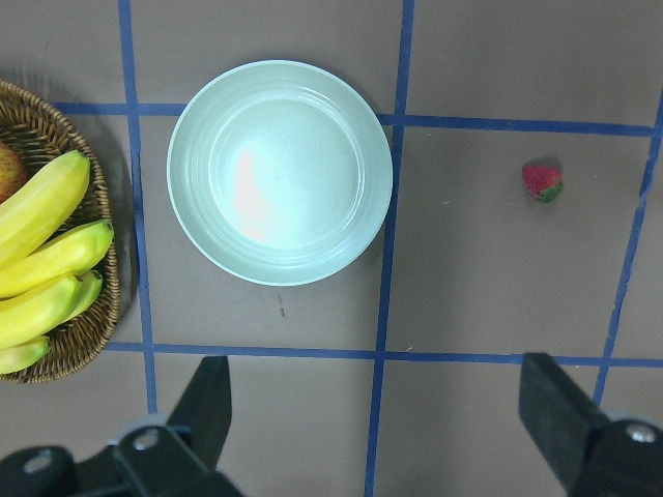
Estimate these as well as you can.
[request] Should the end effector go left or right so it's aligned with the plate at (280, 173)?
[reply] Left, as far as I can tell.
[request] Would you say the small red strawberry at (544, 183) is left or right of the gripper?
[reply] The answer is right.
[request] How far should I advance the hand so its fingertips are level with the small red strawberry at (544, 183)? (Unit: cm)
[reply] Approximately 28.4 cm.
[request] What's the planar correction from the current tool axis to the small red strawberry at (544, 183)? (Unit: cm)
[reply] You'd move 16.2 cm to the right and 3.8 cm up.
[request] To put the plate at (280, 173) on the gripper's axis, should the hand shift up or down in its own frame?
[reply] In gripper coordinates, the vertical direction toward the plate at (280, 173) is up.
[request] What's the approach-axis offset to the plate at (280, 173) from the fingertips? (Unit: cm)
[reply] 29.6 cm along the approach axis.
